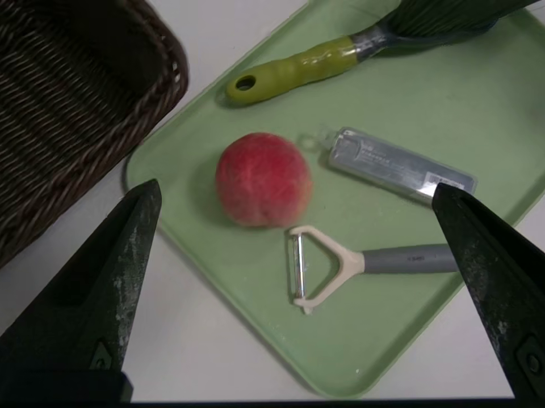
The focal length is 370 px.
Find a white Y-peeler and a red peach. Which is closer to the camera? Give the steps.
White Y-peeler: at (423, 258), depth: about 28.9 cm
Red peach: at (264, 185), depth: about 24.1 cm
Compare the depths: 24.1 < 28.9
Closer: red peach
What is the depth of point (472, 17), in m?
0.292
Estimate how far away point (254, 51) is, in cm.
32.8
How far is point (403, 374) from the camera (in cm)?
29.5
